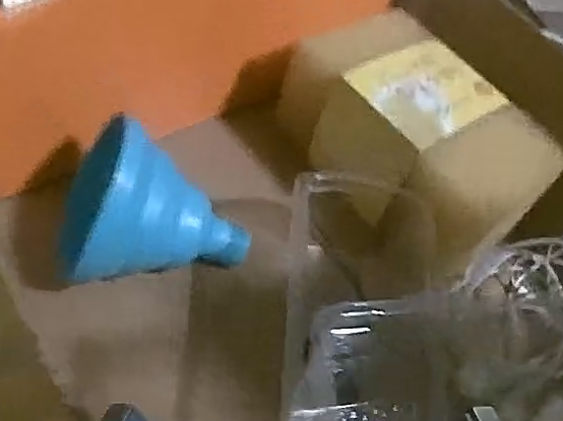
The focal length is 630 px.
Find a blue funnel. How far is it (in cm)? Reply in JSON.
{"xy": [142, 206], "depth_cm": 21.5}
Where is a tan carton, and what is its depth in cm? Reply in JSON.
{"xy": [427, 125], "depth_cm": 25.4}
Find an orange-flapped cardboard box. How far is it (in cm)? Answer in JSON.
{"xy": [183, 33], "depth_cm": 25.0}
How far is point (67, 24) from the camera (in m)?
0.21
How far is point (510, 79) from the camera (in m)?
0.29
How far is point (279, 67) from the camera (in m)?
0.31
